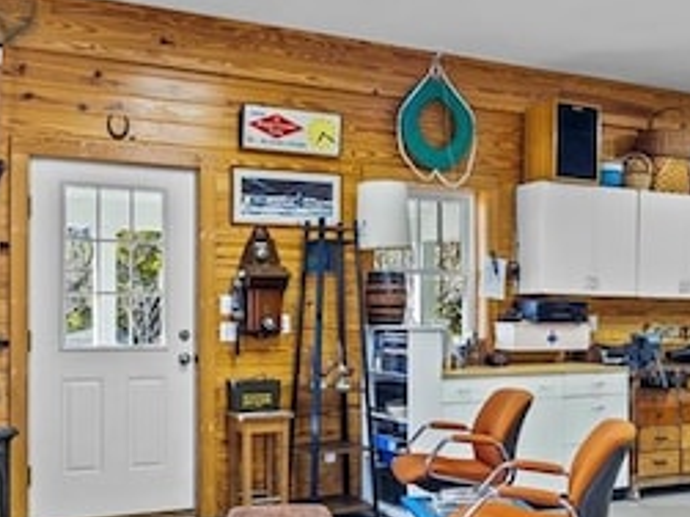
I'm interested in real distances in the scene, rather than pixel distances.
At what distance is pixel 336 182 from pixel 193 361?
140 centimetres

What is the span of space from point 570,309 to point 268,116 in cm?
240

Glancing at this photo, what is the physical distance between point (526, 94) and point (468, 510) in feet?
12.9

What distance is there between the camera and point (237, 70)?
5434 mm

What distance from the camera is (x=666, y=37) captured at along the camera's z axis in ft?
18.4

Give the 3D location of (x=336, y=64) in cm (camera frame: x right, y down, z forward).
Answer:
(-4, -120, 571)

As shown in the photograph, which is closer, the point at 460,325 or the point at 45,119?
the point at 45,119

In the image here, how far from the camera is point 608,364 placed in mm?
6074

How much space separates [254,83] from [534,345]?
97.4 inches

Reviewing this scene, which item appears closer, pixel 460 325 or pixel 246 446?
pixel 246 446

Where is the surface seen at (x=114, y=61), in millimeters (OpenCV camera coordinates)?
(-1278, -1086, 5128)

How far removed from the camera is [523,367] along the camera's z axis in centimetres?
580

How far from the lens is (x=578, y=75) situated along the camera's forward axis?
6.52m

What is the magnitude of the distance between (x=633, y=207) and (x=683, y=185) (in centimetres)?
54

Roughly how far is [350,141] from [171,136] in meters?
1.14

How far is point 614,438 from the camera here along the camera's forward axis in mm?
2869

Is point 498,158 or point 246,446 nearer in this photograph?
point 246,446

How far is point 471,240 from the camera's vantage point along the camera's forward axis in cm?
615

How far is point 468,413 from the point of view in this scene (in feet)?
17.3

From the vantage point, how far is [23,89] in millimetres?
4917

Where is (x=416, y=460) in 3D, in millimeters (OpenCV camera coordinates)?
(344, 965, 4252)
